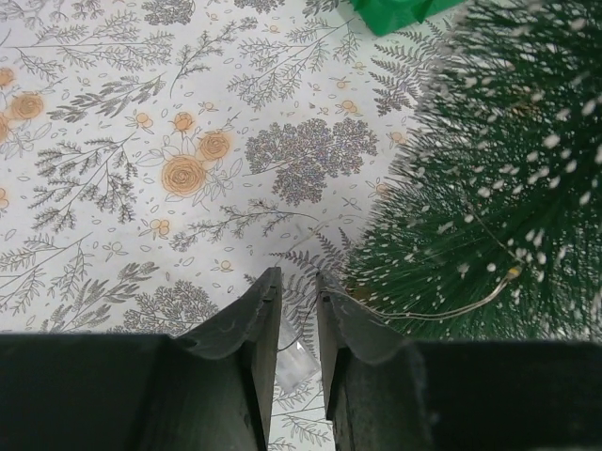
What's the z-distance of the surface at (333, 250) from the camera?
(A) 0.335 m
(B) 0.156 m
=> (A)
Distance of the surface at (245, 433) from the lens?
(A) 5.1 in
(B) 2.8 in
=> (B)
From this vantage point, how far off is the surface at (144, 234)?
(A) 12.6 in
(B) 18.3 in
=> (A)
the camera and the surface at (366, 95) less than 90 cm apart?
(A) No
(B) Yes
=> (B)
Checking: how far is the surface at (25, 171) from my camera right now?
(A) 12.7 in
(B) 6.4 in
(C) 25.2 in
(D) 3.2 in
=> (A)
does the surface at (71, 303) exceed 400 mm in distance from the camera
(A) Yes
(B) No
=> (B)
